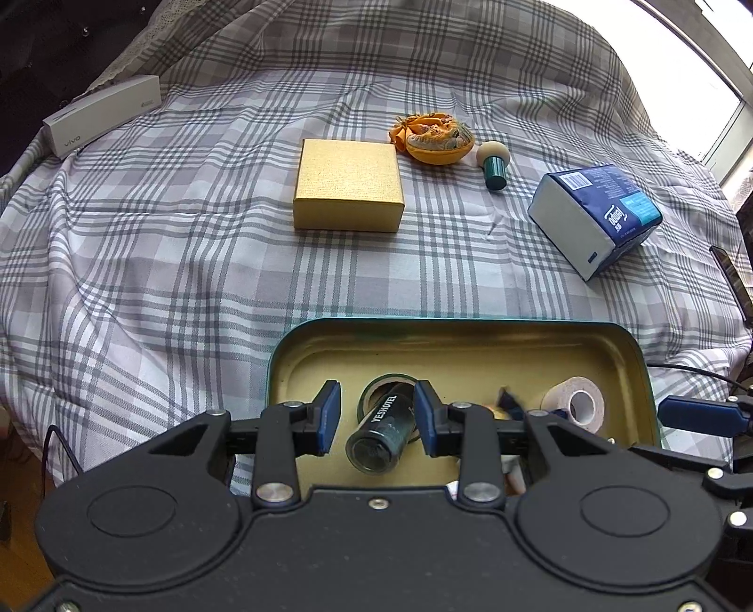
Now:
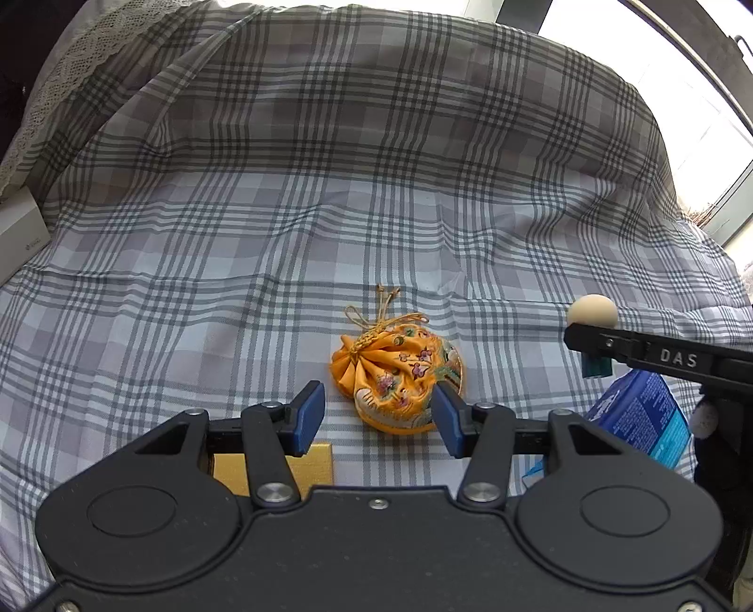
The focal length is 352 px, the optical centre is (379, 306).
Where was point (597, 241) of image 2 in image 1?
[575, 130]
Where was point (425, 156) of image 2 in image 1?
[441, 66]
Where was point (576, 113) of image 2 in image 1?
[545, 39]
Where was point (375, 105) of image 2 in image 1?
[406, 31]
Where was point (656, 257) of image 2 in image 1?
[631, 153]
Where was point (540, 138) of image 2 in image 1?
[520, 55]
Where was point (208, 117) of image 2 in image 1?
[292, 35]
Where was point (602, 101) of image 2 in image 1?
[565, 32]
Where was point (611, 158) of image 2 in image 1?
[578, 72]
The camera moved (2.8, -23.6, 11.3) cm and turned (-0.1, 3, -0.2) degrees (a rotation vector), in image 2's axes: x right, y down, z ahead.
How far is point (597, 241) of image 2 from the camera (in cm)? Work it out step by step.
Same point in image 1: (575, 130)
Lens distortion: too large to triangulate
Estimated depth: about 43.2 cm
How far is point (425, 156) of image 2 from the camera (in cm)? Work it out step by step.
Same point in image 1: (441, 66)
Lens distortion: too large to triangulate
Estimated depth: about 38.3 cm
